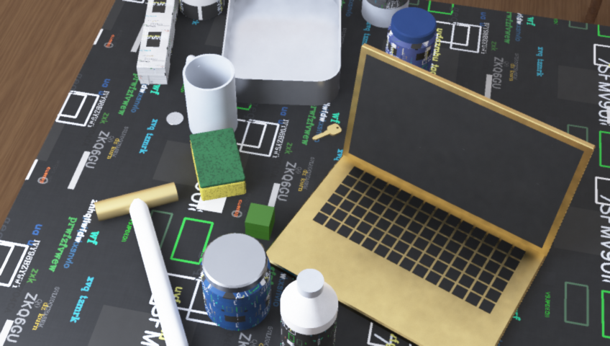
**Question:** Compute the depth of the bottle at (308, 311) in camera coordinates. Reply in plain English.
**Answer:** I'd estimate 0.98 m.

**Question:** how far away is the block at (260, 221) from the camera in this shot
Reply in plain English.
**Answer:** Depth: 1.16 m.

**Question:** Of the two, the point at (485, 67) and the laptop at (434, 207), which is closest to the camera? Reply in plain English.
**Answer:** The nearer one is the laptop at (434, 207).

